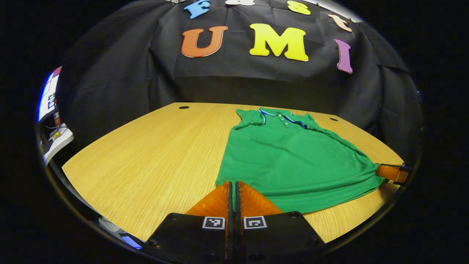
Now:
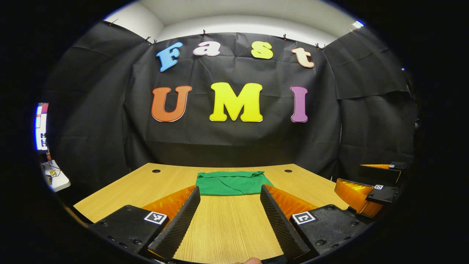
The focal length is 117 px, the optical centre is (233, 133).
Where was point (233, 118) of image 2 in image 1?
[277, 54]
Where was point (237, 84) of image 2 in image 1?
[278, 26]
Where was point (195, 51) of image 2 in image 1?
[227, 2]
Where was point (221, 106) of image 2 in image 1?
[262, 42]
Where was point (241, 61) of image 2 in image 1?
[279, 11]
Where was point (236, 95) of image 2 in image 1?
[279, 35]
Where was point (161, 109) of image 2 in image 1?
[192, 46]
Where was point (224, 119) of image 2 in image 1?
[266, 54]
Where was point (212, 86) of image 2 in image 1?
[251, 26]
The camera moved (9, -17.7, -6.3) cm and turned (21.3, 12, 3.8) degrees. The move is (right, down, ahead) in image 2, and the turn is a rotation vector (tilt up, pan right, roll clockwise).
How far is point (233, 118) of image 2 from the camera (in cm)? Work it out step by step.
In image 1: (277, 54)
Lens distortion: too large to triangulate
Depth ≈ 68.4 cm
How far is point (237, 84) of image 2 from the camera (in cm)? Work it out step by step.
In image 1: (278, 26)
Lens distortion: too large to triangulate
Depth ≈ 67.5 cm
